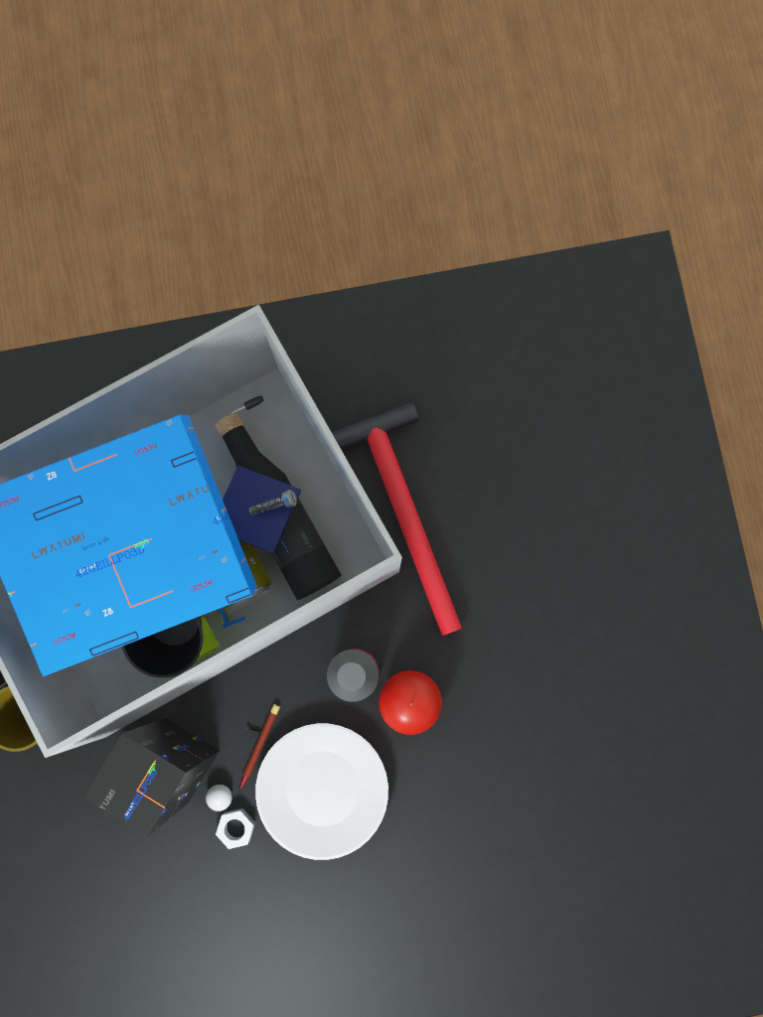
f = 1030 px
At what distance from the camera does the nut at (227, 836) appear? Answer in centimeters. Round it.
It's about 119 centimetres away.
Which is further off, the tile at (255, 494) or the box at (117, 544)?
The tile lies farther out.
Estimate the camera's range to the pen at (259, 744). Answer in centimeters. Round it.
I'd say 121 centimetres.
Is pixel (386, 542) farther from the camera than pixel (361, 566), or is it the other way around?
Probably pixel (361, 566).
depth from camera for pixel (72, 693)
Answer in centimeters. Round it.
About 117 centimetres.
